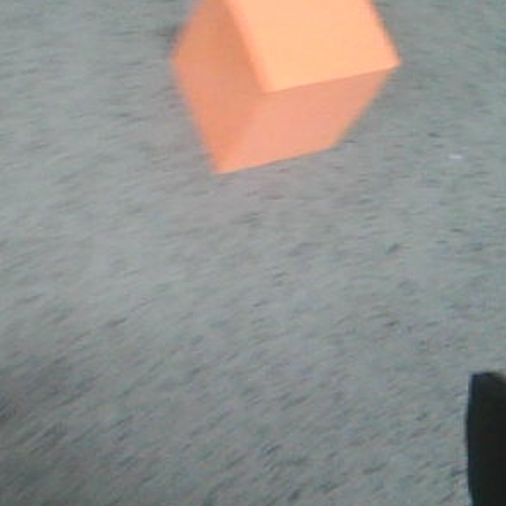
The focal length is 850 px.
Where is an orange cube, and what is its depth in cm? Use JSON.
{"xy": [286, 50], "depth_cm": 31.2}
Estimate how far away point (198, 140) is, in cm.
36.2
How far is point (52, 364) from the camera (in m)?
0.304
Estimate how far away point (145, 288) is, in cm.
32.7
